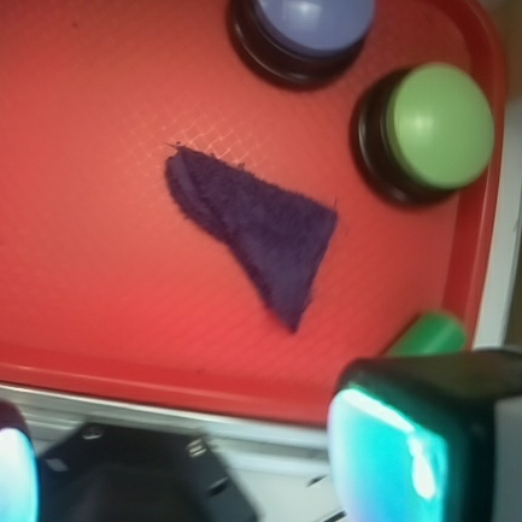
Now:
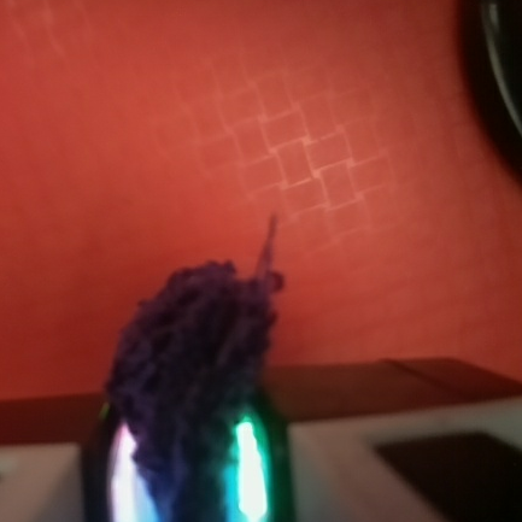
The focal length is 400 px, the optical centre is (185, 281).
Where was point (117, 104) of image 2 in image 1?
[102, 100]
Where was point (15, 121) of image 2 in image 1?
[58, 117]
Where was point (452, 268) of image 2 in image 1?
[257, 130]
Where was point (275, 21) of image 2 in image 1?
[157, 55]
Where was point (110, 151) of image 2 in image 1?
[104, 120]
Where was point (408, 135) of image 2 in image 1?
[220, 84]
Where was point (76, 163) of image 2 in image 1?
[90, 128]
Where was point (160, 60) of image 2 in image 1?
[116, 79]
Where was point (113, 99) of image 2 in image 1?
[100, 98]
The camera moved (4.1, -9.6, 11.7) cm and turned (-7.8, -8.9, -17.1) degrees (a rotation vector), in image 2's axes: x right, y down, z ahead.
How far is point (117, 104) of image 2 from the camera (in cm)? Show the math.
In image 1: (102, 100)
Lens distortion: small
With the camera's turn undone = (102, 100) rotated by (7.8, 8.9, 17.1) degrees = (229, 24)
Shift in x = 229 − 117 = 112 px
Pixels from centre = 229 − 185 = 44 px
Depth = (focal length × move right − pixels from centre × move ahead) ÷ shift = (400 × 4.1 − 44 × 11.7) ÷ 112 = (1640 − 514.8) ÷ 112 = 1125.2 ÷ 112 = 10.0 cm
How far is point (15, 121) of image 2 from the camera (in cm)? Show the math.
In image 1: (58, 117)
Lens distortion: small
With the camera's turn undone = (58, 117) rotated by (7.8, 8.9, 17.1) degrees = (180, 32)
Shift in x = 180 − 15 = 165 px
Pixels from centre = 180 − 185 = -5 px
Depth = (focal length × move right − pixels from centre × move ahead) ÷ shift = (400 × 4.1 − (-5) × 11.7) ÷ 165 = (1640 − (-58.5)) ÷ 165 = 1698.5 ÷ 165 = 10.3 cm
